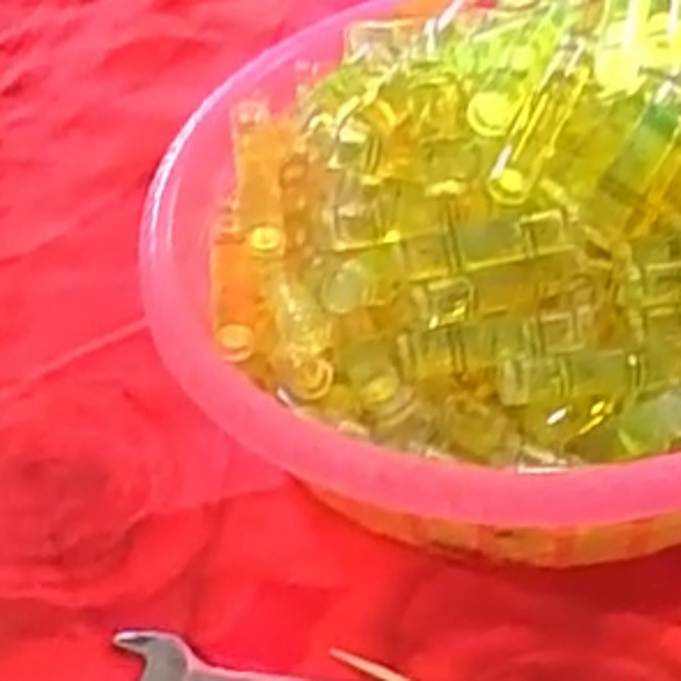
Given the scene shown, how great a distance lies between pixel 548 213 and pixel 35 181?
16.9 cm

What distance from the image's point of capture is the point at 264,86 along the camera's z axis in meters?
0.334

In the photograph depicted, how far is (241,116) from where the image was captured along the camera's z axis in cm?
32.7

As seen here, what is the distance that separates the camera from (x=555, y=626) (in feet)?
0.885

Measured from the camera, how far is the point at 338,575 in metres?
0.284

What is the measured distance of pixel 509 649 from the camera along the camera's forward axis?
0.267m

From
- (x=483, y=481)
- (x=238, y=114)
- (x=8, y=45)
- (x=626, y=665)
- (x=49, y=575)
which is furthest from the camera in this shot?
(x=8, y=45)

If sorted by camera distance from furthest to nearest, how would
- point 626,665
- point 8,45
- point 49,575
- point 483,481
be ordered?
point 8,45
point 49,575
point 626,665
point 483,481

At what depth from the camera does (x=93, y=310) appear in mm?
351

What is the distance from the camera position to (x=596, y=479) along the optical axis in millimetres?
236

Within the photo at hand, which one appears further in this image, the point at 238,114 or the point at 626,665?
the point at 238,114

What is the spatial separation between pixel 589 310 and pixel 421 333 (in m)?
0.036

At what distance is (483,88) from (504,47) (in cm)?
1.3

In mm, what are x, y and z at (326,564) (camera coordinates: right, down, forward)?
(-3, 47, 286)

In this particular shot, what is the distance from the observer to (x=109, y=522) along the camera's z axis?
298mm

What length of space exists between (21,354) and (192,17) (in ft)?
0.477

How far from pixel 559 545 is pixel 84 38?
248 millimetres

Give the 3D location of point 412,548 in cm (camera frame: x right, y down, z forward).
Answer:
(1.5, 4.4, 28.5)

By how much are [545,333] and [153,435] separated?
97 millimetres

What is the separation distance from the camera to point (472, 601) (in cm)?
27.6

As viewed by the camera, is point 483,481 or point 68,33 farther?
point 68,33

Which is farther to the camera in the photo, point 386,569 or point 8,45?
point 8,45

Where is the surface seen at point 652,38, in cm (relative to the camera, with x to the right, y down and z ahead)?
(7.1, -6.9, 30.8)
